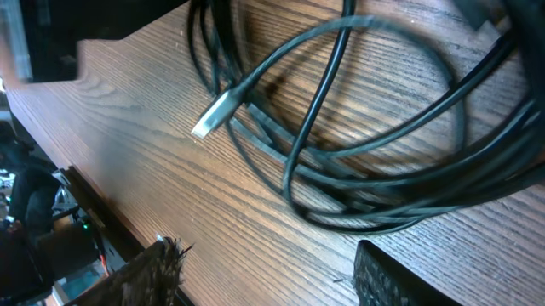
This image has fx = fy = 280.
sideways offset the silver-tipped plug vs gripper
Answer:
3.2 cm to the left
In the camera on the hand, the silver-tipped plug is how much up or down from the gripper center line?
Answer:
2.3 cm up
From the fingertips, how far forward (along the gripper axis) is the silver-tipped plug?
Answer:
9.5 cm
